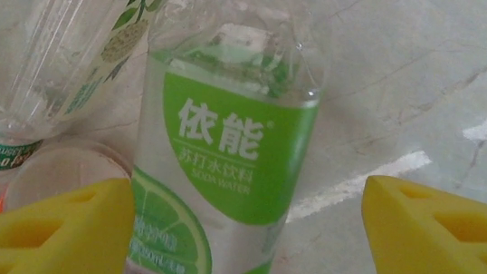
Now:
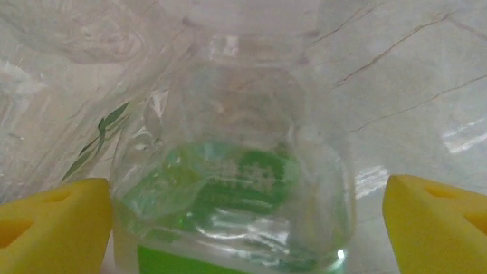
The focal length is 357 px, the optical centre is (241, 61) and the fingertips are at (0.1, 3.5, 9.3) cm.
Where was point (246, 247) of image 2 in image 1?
[242, 75]
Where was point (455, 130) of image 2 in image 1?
[430, 1]
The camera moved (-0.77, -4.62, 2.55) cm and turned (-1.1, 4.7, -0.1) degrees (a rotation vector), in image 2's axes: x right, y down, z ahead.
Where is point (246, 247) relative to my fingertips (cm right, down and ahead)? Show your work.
Same point in image 1: (242, 75)
Lens distortion: small
Corrected for the turn = (242, 75) rotated by (1.1, -4.7, 0.1) degrees = (213, 68)
Shift in y = 68 - 247 = -179 px
Pixels from centre = 68 - 61 = 7 px
Depth = (focal length * move down - pixels from centre * move ahead) / shift = (357 * (-4.62) - 7 * 2.55) / (-179) = (-1649.34 - 17.85) / (-179) = -1667.19 / (-179) = 9.3 cm
Right of the camera = (x - centre x) * depth / focal length = (246 - 241) * 9.3 / 357 = 0.1 cm
Down from the camera = (y - centre y) * depth / focal length = (247 - 61) * 9.3 / 357 = 4.8 cm
From the fingertips = (right, down, depth) - fingertips = (0.1, 4.8, 9.3) - (0.1, 3.5, 9.3) = (0.0, 1.3, 0.0) cm
Between the fingers? maybe
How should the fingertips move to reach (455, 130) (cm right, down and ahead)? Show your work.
Same point in image 1: (430, 1)
Lens distortion: small
Corrected for the turn = (430, 1) rotated by (1.1, -4.7, 0.1) degrees = (395, -3)
Shift in y = -3 - 130 = -133 px
Pixels from centre = -3 - 61 = -64 px
Depth = (focal length * move down - pixels from centre * move ahead) / shift = (357 * (-4.62) - (-64) * 2.55) / (-133) = (-1649.34 - (-163.2)) / (-133) = -1486.14 / (-133) = 11.2 cm
Right of the camera = (x - centre x) * depth / focal length = (455 - 241) * 11.2 / 357 = 6.7 cm
Down from the camera = (y - centre y) * depth / focal length = (130 - 61) * 11.2 / 357 = 2.2 cm
From the fingertips = (right, down, depth) - fingertips = (6.7, 2.2, 11.2) - (0.1, 3.5, 9.3) = (6.6, -1.3, 1.9) cm
Between the fingers? no
